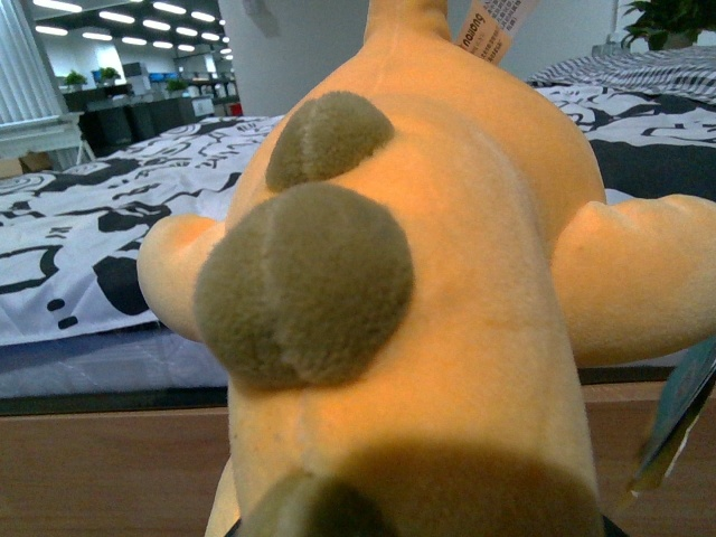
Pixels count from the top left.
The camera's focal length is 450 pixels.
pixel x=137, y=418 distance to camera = 34.0 cm
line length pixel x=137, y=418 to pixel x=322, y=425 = 32.6 cm
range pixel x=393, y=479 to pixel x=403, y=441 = 0.6 cm
